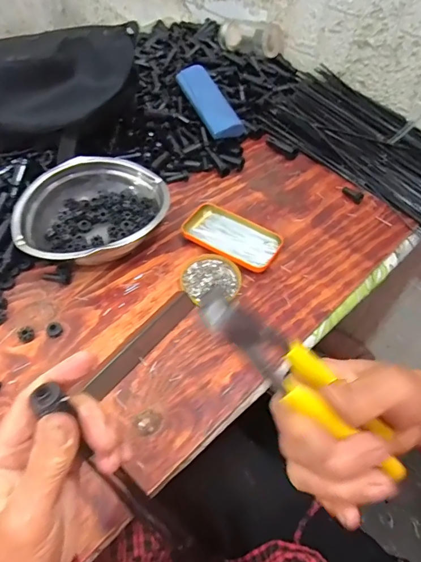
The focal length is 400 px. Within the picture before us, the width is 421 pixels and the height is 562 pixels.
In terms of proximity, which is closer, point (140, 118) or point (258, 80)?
point (140, 118)

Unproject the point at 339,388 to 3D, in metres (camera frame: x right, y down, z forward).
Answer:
(0.068, 0.057, 0.211)

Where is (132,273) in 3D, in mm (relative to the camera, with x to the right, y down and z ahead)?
(-113, -10, 576)

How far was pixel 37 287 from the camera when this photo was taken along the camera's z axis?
56.4cm

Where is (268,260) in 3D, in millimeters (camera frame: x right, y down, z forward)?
(86, -31, 594)

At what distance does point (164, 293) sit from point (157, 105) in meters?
0.387

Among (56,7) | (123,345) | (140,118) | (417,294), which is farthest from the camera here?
(56,7)

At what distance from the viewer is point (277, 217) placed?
0.654m

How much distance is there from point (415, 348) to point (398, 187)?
68.0 cm

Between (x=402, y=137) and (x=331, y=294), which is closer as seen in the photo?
(x=331, y=294)

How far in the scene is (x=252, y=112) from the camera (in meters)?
0.807

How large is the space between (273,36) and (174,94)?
1.005ft

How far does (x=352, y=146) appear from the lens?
2.427 feet

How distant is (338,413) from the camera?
207 millimetres

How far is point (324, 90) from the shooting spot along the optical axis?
2.726 feet

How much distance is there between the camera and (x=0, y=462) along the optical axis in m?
0.229

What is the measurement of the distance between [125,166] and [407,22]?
0.566m

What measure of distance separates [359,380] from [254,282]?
0.362m

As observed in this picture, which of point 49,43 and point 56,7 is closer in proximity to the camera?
point 49,43

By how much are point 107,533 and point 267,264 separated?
383 mm

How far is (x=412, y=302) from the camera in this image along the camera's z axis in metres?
1.093

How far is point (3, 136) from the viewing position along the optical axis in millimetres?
655

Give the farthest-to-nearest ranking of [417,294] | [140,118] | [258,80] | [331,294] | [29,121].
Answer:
[417,294]
[258,80]
[140,118]
[29,121]
[331,294]
